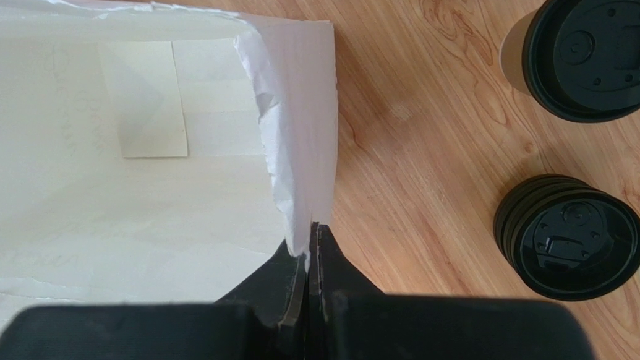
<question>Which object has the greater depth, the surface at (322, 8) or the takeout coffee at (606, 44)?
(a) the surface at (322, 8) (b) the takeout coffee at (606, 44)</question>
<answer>(a) the surface at (322, 8)</answer>
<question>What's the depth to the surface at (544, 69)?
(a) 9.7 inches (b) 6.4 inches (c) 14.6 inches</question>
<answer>(a) 9.7 inches</answer>
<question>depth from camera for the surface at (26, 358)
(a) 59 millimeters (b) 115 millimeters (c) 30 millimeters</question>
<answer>(c) 30 millimeters</answer>
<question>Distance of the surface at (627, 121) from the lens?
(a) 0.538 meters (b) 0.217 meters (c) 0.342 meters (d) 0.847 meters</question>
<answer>(c) 0.342 meters</answer>
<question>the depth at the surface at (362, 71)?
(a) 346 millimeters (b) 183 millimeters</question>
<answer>(a) 346 millimeters</answer>
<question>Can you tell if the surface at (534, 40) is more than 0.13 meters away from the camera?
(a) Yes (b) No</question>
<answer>(a) Yes</answer>
